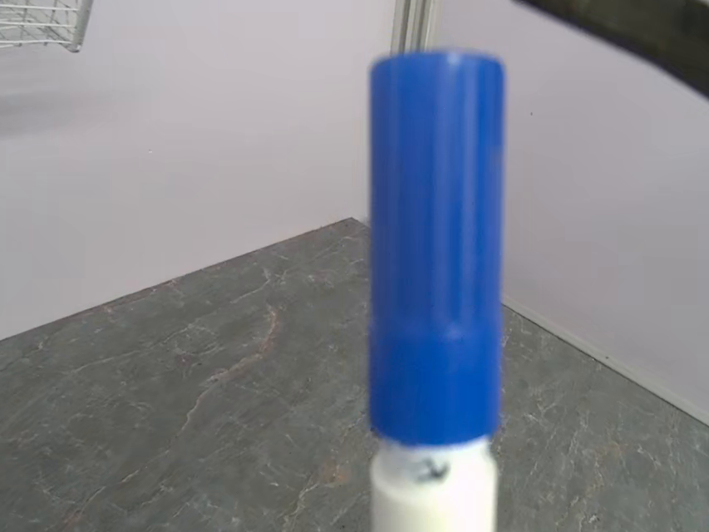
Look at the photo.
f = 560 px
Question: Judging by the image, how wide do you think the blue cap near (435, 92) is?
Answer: Probably around 1.2 centimeters.

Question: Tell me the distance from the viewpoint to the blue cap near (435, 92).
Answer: It's about 5.0 centimeters away.

